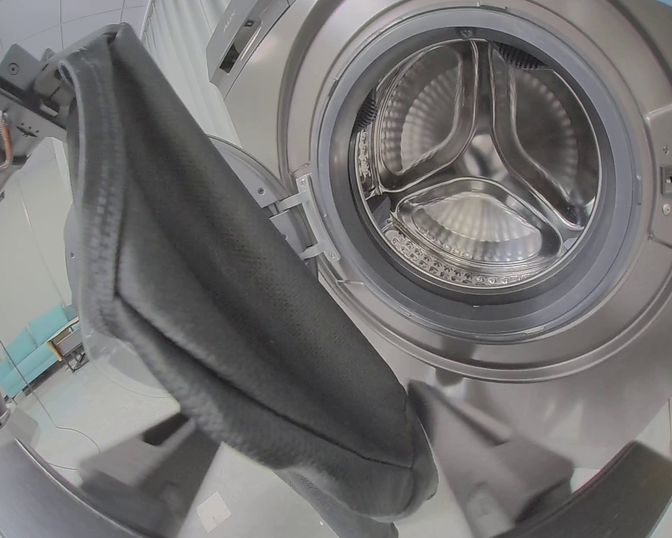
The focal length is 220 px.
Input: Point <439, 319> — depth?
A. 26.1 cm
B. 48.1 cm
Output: A. 26.1 cm
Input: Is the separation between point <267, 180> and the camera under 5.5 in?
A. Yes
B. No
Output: B. No
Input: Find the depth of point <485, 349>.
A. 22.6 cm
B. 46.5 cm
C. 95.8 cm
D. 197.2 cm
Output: A. 22.6 cm
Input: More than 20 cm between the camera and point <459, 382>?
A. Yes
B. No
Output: A. Yes
